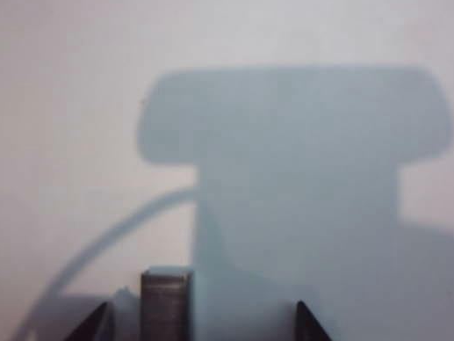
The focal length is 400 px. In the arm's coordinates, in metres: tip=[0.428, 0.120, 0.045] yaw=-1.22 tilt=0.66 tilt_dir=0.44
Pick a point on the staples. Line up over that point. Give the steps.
Staples: pixel (165, 322)
Going straight down, the gripper lands at: (207, 305)
Gap right in the image ≈ -0.009 m
Gap up in the image ≈ -0.002 m
Image right, in the arm's axes = (cos(yaw), sin(yaw)) = (cos(-1.22), sin(-1.22)) = (0.344, -0.939)
Image up, in the arm's axes = (-sin(yaw), cos(yaw)) = (0.939, 0.344)
Move = gap right × image right + gap up × image up = -0.009 × (0.344, -0.939) + (-0.002) × (0.939, 0.344) = (-0.005, 0.008) m
Target = tip + move = (0.428, 0.120) + (-0.005, 0.008) = (0.423, 0.128) m
Distance to move = √((-0.005)² + 0.008²) = 0.009 m
Lined up before the move (within 0.02 m)? 0.009 < 0.02, so yes
